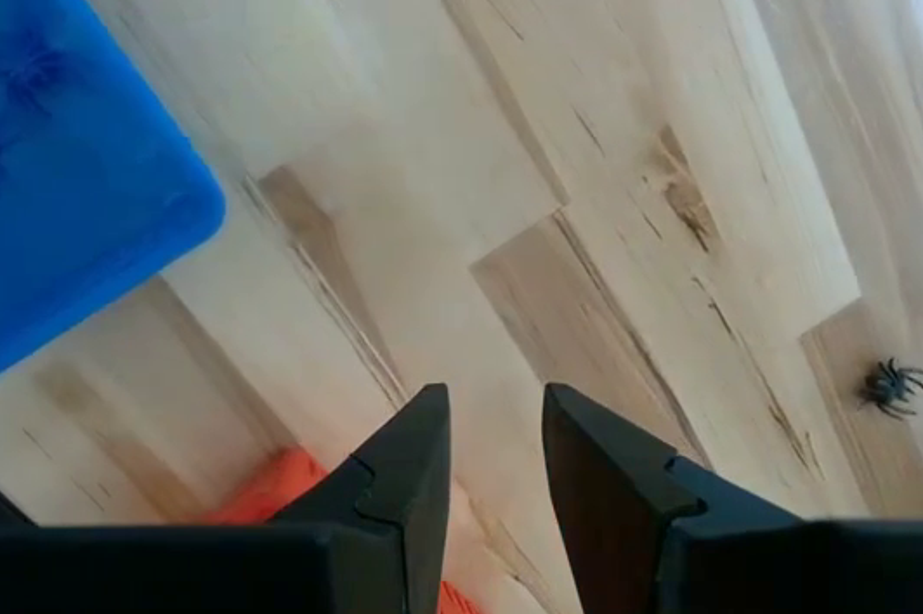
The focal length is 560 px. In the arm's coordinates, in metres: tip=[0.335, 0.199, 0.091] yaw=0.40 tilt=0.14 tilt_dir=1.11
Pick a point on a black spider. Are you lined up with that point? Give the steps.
Black spider: at (889, 382)
Spot straight below the gripper: (451, 288)
Error right in the picture ≈ 0.195 m
Error up in the picture ≈ -0.050 m
Picture right, in the arm's axes = (cos(yaw), sin(yaw)) = (cos(0.40), sin(0.40)) = (0.921, 0.389)
Picture up, in the arm's axes = (-sin(yaw), cos(yaw)) = (-0.389, 0.921)
Move = error right × picture right + error up × picture up = 0.195 × (0.921, 0.389) + (-0.050) × (-0.389, 0.921) = (0.199, 0.030) m
Target = tip + move = (0.335, 0.199) + (0.199, 0.030) = (0.534, 0.229) m
Length of the move = √(0.199² + 0.030²) = 0.201 m
Lined up (within 0.02 m)? 0.201 ≥ 0.02, so no
